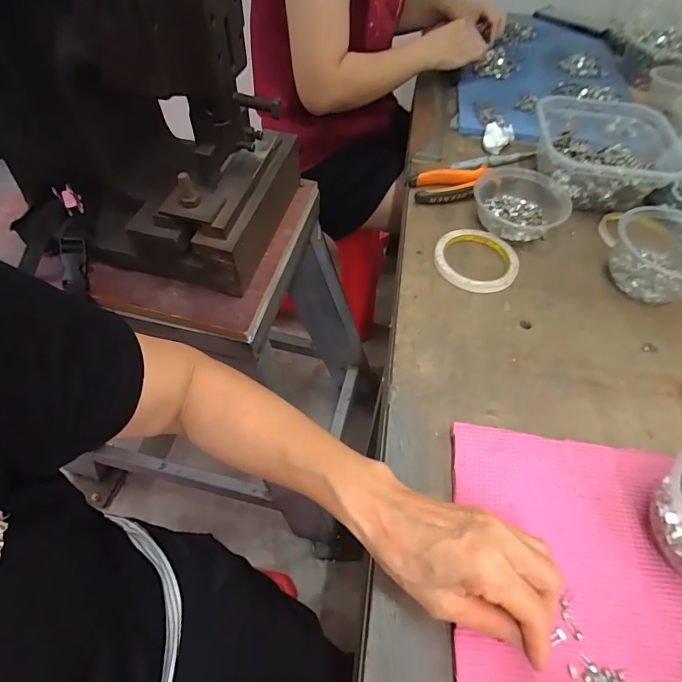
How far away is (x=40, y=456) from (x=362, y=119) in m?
0.80

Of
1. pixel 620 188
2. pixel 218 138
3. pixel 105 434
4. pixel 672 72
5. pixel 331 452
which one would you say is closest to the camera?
pixel 105 434

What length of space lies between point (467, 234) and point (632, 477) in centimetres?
31.5

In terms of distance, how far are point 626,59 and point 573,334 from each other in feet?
2.20

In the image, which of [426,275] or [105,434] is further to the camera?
[426,275]

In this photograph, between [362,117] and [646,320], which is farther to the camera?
[362,117]

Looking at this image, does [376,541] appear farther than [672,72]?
No

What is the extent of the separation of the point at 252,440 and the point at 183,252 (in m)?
0.25

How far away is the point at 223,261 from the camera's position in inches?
18.01

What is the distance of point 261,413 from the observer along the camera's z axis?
0.33m

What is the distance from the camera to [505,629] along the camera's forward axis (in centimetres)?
26.2

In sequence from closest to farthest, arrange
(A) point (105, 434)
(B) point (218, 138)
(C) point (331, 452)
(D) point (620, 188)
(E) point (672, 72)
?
(A) point (105, 434)
(C) point (331, 452)
(B) point (218, 138)
(D) point (620, 188)
(E) point (672, 72)

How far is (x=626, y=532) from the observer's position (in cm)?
32.7

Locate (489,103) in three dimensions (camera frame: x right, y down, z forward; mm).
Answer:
(243, -388, 686)

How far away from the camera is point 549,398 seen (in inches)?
15.97

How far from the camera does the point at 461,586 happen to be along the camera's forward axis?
10.09 inches

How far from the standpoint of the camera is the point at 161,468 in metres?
0.88

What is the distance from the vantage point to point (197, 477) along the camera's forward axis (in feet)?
2.88

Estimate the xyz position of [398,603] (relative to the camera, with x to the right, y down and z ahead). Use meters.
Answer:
(0.042, 0.189, 0.303)

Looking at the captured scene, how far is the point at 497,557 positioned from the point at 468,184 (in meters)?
0.46

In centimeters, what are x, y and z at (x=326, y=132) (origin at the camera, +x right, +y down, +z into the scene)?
(-2.8, -41.6, 83.5)

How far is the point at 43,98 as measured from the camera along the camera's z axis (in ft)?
1.40

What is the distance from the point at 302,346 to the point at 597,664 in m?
0.86
